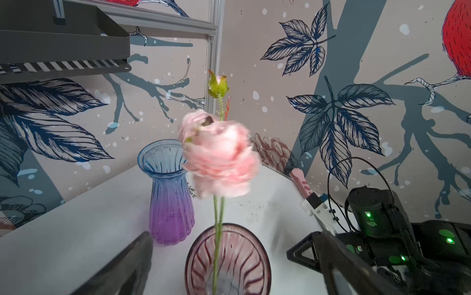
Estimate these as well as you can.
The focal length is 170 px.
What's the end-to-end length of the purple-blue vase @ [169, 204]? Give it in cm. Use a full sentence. The object referred to as the purple-blue vase @ [169, 204] is roughly 23.3cm long.
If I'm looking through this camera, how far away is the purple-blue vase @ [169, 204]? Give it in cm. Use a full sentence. The purple-blue vase @ [169, 204] lies at roughly 34.4cm from the camera.
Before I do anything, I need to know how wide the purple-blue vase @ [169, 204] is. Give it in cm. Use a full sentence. A grasp on the purple-blue vase @ [169, 204] requires a jaw opening of about 7.7cm.
